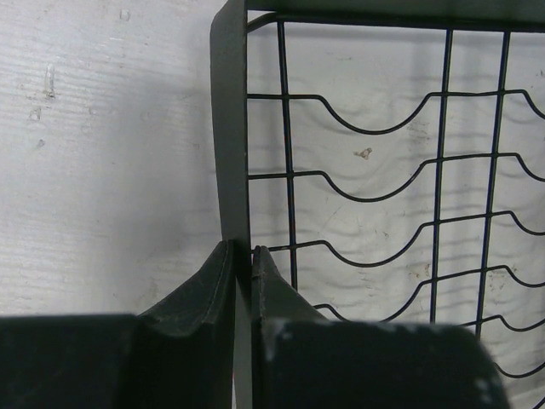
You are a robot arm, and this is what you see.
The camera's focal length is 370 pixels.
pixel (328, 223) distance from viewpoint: 215 mm
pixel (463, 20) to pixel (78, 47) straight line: 197 mm
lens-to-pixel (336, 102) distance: 201 mm
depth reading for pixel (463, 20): 204 mm
